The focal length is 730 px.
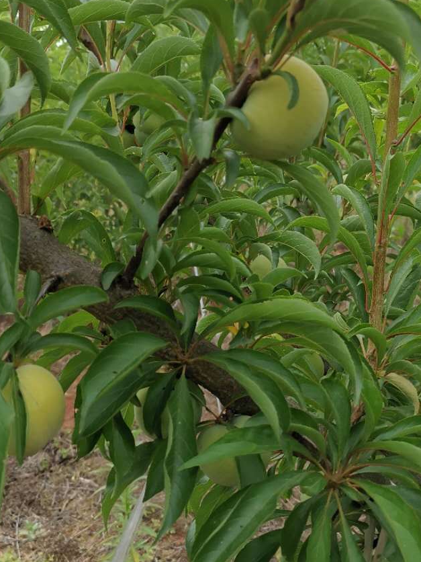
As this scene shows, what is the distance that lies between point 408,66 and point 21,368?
2.45 ft

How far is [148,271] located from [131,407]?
0.39 meters

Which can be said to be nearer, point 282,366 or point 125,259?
point 282,366

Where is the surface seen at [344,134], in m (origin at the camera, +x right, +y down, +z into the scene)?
(0.24, -0.27, 1.34)

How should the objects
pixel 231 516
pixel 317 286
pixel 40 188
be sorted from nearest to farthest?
pixel 231 516 → pixel 40 188 → pixel 317 286

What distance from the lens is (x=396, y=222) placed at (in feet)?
7.07

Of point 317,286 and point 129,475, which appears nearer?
point 129,475

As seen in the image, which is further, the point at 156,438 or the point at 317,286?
the point at 317,286

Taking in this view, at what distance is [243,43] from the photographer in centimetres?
55

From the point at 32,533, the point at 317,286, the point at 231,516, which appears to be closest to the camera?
the point at 231,516

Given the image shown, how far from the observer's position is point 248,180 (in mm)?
1366

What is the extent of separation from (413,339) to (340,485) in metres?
0.17

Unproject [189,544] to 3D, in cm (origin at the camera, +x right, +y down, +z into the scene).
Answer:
(-3, 32, 91)

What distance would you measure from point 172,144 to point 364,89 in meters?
0.43

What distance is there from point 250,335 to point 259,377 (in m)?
0.10

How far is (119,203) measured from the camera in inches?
123

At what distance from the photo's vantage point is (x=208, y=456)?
603 millimetres

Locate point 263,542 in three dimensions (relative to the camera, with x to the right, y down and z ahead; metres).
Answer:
(0.06, 0.27, 0.78)

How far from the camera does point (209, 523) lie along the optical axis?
0.70m

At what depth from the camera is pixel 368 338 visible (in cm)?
80

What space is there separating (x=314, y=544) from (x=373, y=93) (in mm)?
780

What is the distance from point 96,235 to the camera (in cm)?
80

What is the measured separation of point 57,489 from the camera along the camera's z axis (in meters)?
2.91
